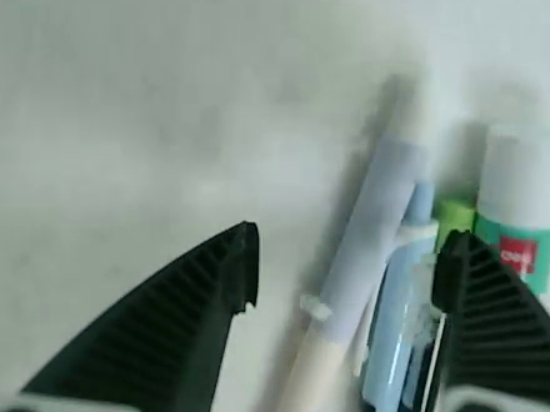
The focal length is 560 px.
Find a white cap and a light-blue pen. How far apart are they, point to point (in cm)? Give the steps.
White cap: pixel (520, 181), depth ≈ 19.0 cm
Light-blue pen: pixel (400, 301), depth ≈ 20.1 cm
Offset across the image ≈ 5.8 cm
Depth offset = 20.1 − 19.0 = 1.1 cm
Total distance = √(offset across the image² + depth offset²) = √(5.8² + 1.1²) = 5.9 cm
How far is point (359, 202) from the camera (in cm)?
20.3
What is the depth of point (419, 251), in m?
0.20
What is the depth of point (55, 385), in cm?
8.6
